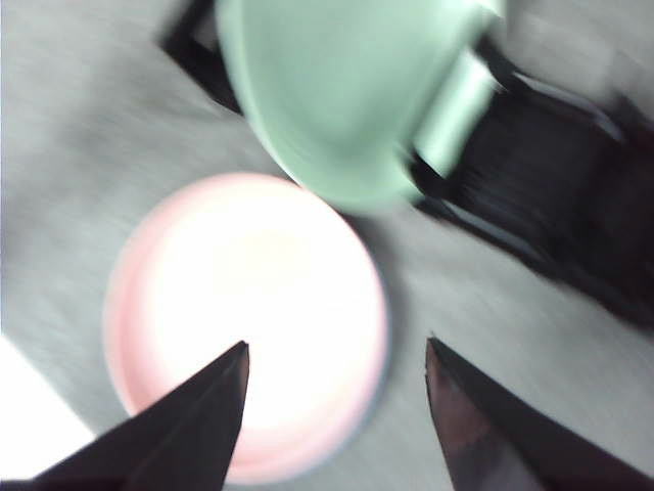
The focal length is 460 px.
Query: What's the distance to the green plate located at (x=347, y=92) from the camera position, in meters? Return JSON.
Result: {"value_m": 0.288}
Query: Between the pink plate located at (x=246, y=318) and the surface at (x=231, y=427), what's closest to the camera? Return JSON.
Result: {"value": "surface at (x=231, y=427)"}
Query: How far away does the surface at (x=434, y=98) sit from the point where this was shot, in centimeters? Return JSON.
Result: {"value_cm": 29.0}
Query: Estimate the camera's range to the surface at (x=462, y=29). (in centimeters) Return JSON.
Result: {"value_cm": 27.8}
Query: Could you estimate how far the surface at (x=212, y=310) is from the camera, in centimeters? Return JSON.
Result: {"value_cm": 34.6}
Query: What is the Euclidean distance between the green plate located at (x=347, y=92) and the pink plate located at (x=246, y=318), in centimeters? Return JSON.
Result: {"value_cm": 17.3}
